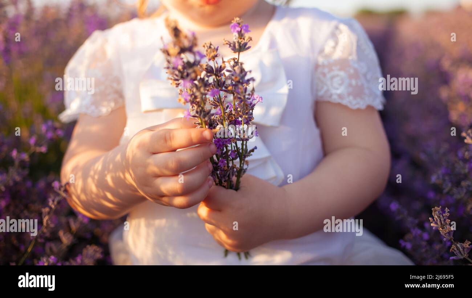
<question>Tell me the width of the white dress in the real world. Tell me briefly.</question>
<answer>About 31 cm, judging by the image.</answer>
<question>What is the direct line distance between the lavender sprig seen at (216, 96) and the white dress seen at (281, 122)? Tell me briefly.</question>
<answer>Straight line: 16 cm.</answer>
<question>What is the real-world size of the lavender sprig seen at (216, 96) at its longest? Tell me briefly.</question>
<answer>Probably 17 cm.</answer>
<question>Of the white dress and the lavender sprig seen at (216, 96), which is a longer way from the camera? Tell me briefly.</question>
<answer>The white dress is deeper.</answer>
